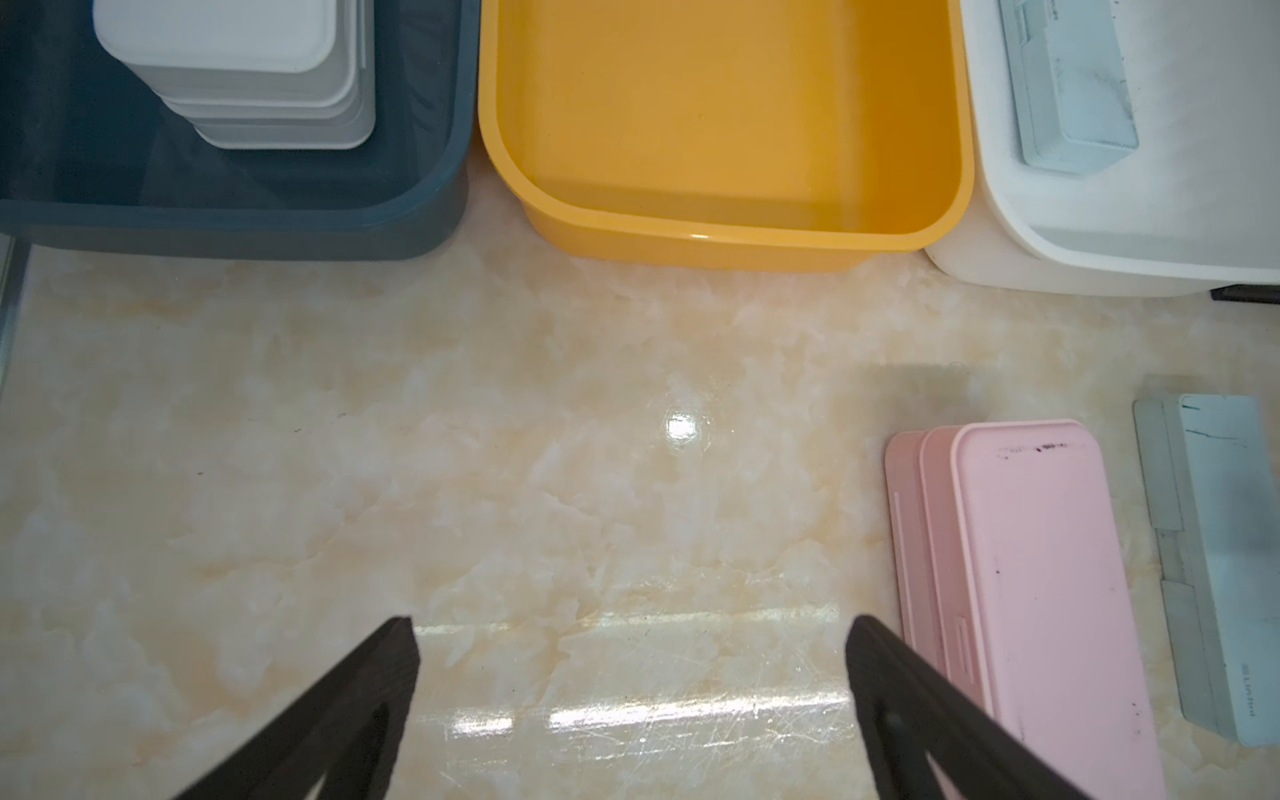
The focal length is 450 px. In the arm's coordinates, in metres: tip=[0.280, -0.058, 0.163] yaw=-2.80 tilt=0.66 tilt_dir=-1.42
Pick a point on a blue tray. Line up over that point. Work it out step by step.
Blue tray: pixel (113, 179)
Going straight down, the gripper lands at: (593, 540)
Gap right in the image ≈ -0.252 m
Gap up in the image ≈ 0.175 m
Image right, in the arm's axes = (cos(yaw), sin(yaw)) = (cos(-2.80), sin(-2.80)) = (-0.942, -0.335)
Image up, in the arm's axes = (-sin(yaw), cos(yaw)) = (0.335, -0.942)
Move = gap right × image right + gap up × image up = -0.252 × (-0.942, -0.335) + 0.175 × (0.335, -0.942) = (0.296, -0.080) m
Target = tip + move = (0.280, -0.058) + (0.296, -0.080) = (0.576, -0.138) m
Length of the move = √(0.296² + (-0.080)²) = 0.307 m
Lined up to begin with (within 0.02 m)? 0.307 ≥ 0.02, so no
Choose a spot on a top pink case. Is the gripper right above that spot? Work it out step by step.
Top pink case: pixel (1007, 543)
Going straight down, the gripper lands at: (593, 540)
Gap right in the image ≈ 0.194 m
Gap up in the image ≈ 0.003 m
Image right, in the arm's axes = (cos(yaw), sin(yaw)) = (cos(-2.80), sin(-2.80)) = (-0.942, -0.335)
Image up, in the arm's axes = (-sin(yaw), cos(yaw)) = (0.335, -0.942)
Move = gap right × image right + gap up × image up = 0.194 × (-0.942, -0.335) + 0.003 × (0.335, -0.942) = (-0.182, -0.068) m
Target = tip + move = (0.280, -0.058) + (-0.182, -0.068) = (0.098, -0.126) m
Length of the move = √((-0.182)² + (-0.068)²) = 0.194 m
Lined up (within 0.02 m)? 0.194 ≥ 0.02, so no
